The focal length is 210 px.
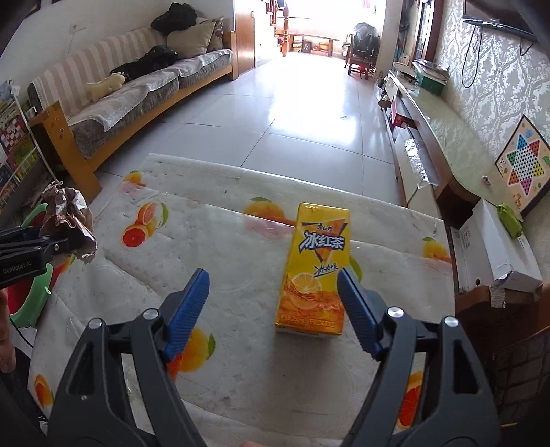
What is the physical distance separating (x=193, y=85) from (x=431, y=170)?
167.3cm

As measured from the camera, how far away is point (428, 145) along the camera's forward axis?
63.5 cm

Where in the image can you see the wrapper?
(68, 220)

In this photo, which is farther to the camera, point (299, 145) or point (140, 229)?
point (299, 145)

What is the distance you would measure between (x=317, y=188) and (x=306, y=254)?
130mm

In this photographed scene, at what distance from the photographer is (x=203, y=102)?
153.7cm

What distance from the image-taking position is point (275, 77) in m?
2.002

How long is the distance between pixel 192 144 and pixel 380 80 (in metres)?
1.935

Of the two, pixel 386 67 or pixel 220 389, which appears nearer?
pixel 220 389

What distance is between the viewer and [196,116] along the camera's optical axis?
4.489 feet

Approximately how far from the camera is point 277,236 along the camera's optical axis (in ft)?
0.797

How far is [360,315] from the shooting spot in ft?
0.257

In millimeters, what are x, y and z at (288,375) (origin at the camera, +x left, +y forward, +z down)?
(-13, 150, 144)

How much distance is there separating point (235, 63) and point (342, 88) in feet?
3.872

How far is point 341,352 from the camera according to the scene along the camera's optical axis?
6.39 inches

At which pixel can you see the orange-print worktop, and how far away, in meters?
(220,241), 0.237 meters

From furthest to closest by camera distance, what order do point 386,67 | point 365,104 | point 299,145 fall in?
point 386,67
point 365,104
point 299,145

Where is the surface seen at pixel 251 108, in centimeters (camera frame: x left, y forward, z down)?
(16.3, 143.6, -79.7)

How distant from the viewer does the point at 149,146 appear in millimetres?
1138
